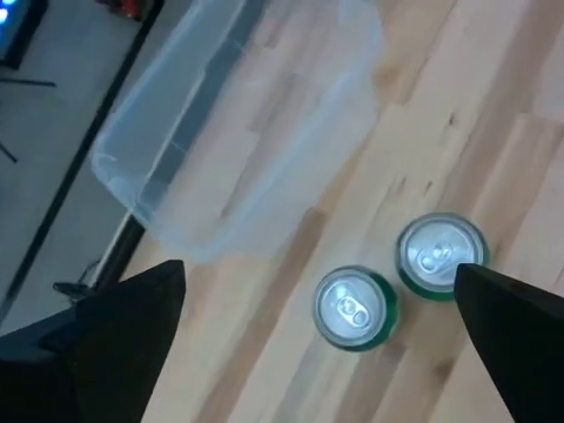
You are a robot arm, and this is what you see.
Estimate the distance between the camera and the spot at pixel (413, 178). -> 399 millimeters.
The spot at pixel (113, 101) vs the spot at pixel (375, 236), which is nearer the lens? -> The spot at pixel (375, 236).
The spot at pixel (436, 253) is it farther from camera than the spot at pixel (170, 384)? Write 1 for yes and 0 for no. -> 0
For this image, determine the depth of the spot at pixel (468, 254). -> 253 millimeters.
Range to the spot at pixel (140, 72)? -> 1845 millimeters.
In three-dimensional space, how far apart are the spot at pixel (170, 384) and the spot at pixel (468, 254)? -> 372 millimeters.
